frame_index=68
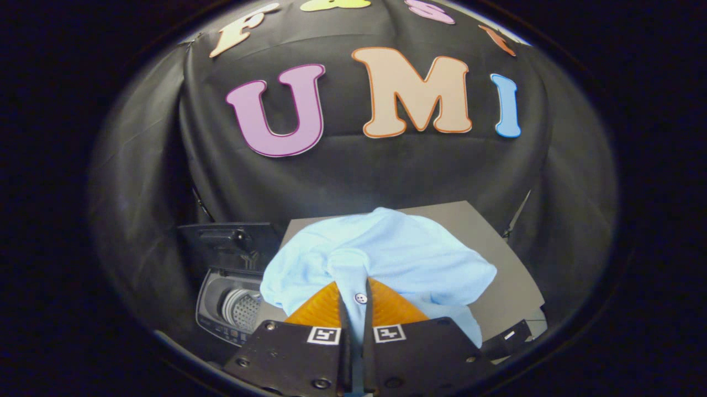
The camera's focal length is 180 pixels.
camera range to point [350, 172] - 483mm
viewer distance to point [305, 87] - 317mm
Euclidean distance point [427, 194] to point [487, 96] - 411mm
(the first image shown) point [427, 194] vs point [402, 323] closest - point [402, 323]
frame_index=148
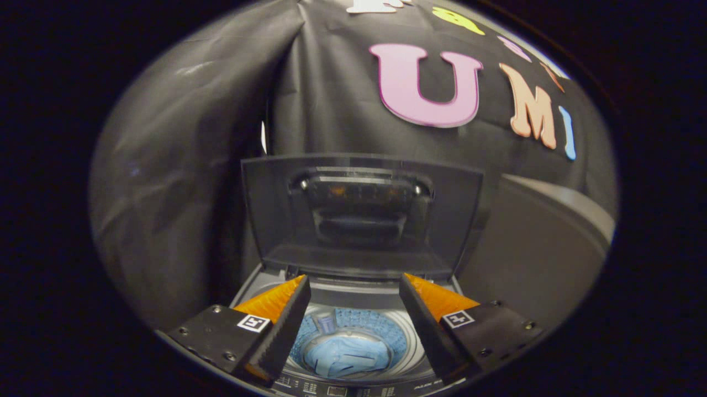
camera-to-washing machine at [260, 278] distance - 274mm
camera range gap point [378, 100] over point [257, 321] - 292mm
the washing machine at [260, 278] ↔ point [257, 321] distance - 263mm
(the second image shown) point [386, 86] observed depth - 323mm
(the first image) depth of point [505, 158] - 432mm
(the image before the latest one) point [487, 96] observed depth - 308mm
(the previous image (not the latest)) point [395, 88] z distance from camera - 324mm
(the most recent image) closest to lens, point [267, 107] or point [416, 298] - point [416, 298]
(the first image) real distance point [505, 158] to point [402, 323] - 642mm
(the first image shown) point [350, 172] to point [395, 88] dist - 281mm
